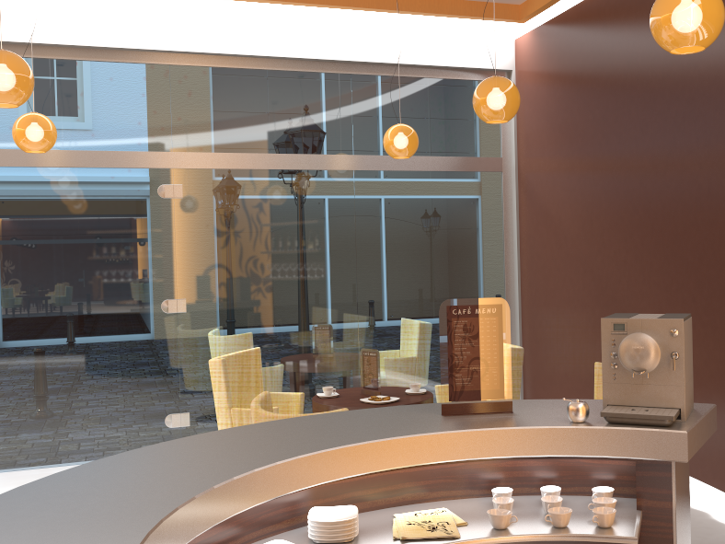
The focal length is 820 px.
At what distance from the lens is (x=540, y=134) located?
7599 millimetres

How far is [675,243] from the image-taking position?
5.64 metres

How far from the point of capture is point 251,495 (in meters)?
2.22

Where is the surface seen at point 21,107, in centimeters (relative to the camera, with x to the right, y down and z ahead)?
(-280, -135, 684)

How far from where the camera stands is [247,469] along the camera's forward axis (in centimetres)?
224

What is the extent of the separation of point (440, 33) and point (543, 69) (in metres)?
1.06

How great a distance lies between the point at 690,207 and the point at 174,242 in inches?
167

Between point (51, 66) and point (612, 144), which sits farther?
point (51, 66)

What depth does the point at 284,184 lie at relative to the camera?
7.47 metres

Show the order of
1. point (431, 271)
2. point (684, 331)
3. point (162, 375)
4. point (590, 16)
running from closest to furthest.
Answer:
point (684, 331) → point (590, 16) → point (162, 375) → point (431, 271)

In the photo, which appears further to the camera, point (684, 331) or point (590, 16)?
point (590, 16)

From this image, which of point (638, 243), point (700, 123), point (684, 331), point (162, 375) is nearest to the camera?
point (684, 331)

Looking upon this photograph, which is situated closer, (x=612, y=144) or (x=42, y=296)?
(x=612, y=144)

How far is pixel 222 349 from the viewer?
24.0 ft

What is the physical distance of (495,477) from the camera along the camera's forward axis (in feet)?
9.32

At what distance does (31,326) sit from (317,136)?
9.69 ft

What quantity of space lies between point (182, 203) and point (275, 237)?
866 mm

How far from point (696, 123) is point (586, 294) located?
6.47ft

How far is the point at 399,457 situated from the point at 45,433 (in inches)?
204

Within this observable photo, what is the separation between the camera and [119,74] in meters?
7.06

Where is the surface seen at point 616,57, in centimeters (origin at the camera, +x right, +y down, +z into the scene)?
(201, -169, 635)

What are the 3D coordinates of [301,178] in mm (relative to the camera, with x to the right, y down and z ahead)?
(-559, -861, 7516)

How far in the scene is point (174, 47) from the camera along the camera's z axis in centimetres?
710
